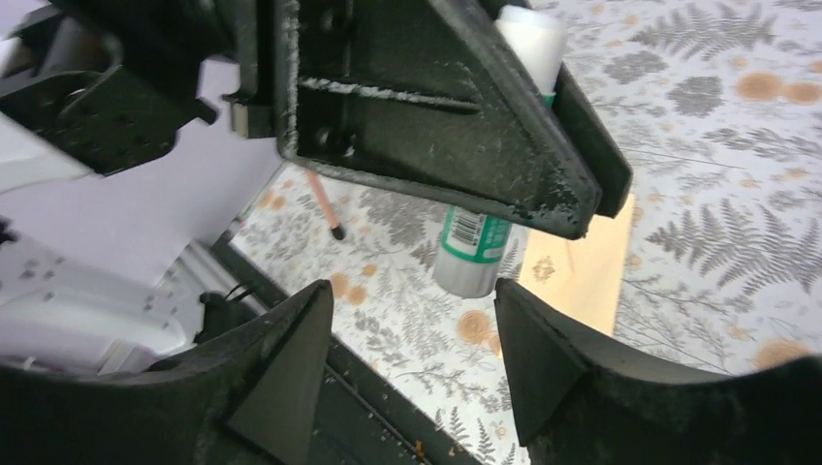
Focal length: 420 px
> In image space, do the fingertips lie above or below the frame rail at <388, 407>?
above
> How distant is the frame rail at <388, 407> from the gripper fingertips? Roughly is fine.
16 inches
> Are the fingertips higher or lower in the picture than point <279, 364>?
higher
